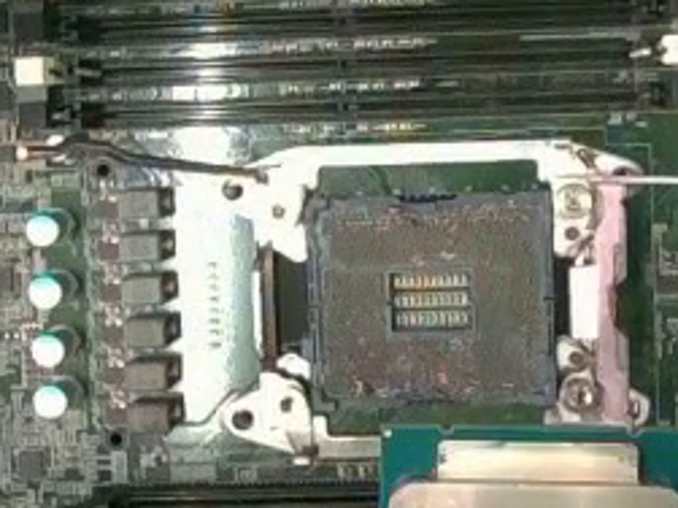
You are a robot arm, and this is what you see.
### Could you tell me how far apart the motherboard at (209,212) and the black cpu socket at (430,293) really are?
About 5.8 cm

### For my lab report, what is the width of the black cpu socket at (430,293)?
About 5.8 cm

